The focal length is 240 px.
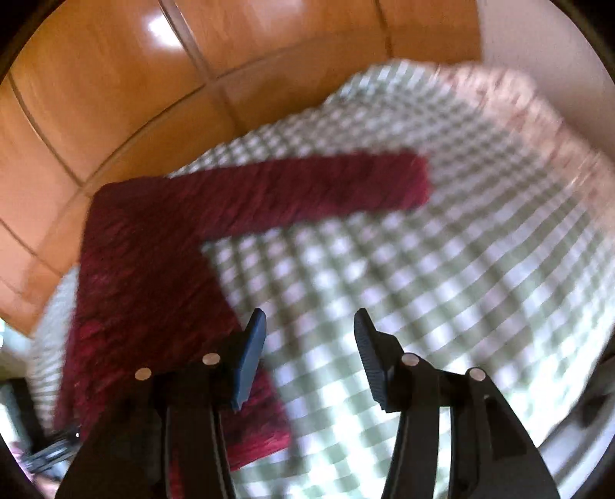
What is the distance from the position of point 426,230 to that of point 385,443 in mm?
190

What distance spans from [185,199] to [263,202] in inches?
5.73

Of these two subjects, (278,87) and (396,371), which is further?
(278,87)

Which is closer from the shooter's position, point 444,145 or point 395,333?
point 395,333

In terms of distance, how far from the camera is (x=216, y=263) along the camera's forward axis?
0.258 metres

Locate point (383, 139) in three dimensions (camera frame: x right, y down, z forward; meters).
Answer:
(0.106, -0.161, 0.287)

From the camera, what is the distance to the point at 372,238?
223 millimetres

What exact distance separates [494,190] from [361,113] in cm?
23.6

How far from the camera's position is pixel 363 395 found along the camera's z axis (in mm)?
151

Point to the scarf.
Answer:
(153,261)

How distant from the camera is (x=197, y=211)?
30.6 centimetres

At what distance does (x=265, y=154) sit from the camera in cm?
33.7

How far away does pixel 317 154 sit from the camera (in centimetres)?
30.6

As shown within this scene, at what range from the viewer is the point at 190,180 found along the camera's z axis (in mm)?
356

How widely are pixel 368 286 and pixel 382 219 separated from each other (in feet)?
0.246

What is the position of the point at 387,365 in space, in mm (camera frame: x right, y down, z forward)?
(31, 42, 81)

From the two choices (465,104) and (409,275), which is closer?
(409,275)

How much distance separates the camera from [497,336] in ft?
0.443

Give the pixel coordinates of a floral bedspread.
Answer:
(511, 100)
